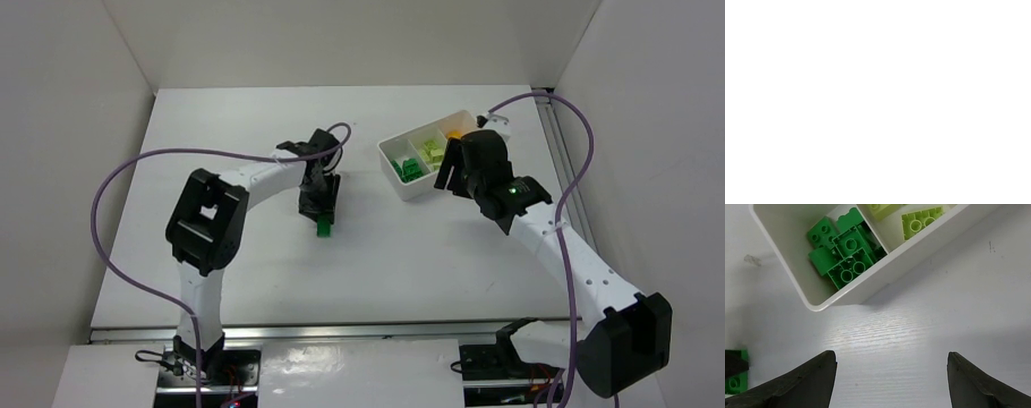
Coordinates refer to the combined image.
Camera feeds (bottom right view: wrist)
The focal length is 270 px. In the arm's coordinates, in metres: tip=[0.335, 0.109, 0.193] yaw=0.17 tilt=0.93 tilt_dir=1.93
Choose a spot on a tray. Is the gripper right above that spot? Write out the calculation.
Tray: at (949, 226)
Spot straight below the gripper: (933, 344)
Gap right in the image ≈ 0.024 m
Gap up in the image ≈ 0.112 m
Image right, in the arm's axes = (cos(yaw), sin(yaw)) = (cos(0.17), sin(0.17)) = (0.986, 0.169)
Image up, in the arm's axes = (-sin(yaw), cos(yaw)) = (-0.169, 0.986)
Move = gap right × image right + gap up × image up = 0.024 × (0.986, 0.169) + 0.112 × (-0.169, 0.986) = (0.005, 0.114) m
Target = tip + move = (0.335, 0.109) + (0.005, 0.114) = (0.340, 0.223) m
Length of the move = √(0.005² + 0.114²) = 0.114 m
Lined up (within 0.02 m)? 0.114 ≥ 0.02, so no
